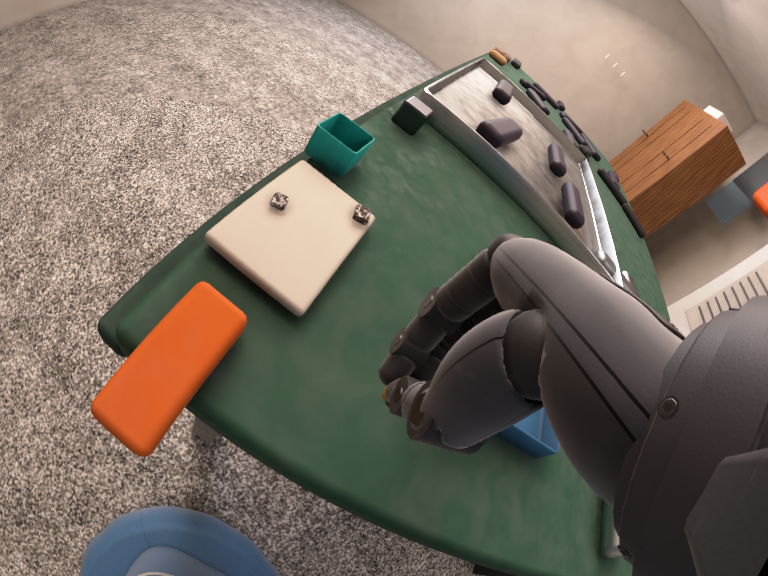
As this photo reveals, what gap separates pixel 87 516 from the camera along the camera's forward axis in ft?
1.85

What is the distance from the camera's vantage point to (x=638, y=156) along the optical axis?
9.371ft

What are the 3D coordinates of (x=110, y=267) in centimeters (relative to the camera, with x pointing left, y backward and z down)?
(92.1, -92.8, -6.9)

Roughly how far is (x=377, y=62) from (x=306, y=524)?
3531mm

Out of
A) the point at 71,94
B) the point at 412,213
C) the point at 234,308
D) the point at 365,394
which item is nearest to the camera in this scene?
the point at 234,308

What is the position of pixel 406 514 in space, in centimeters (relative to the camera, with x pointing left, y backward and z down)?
(-1.9, -25.7, 19.4)

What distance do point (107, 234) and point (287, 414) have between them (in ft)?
3.90

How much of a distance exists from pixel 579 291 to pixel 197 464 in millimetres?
1085

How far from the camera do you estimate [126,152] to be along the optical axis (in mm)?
1128

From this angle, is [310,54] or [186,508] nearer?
[186,508]

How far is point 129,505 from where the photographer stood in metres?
0.66

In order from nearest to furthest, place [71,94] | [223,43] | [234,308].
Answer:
[234,308]
[71,94]
[223,43]

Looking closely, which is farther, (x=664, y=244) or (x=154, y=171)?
(x=664, y=244)

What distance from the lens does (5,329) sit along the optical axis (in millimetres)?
620

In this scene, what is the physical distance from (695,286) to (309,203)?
378.4cm

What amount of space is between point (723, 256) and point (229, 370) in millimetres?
4016

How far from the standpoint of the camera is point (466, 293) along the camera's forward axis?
14.4 cm

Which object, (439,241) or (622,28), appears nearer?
(439,241)

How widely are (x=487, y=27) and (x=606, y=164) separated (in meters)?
2.43

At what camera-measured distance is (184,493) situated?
2.507 feet

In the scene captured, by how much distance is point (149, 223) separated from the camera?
107.7cm

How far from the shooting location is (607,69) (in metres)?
2.99

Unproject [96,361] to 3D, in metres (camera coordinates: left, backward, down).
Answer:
(0.862, -0.786, 0.220)
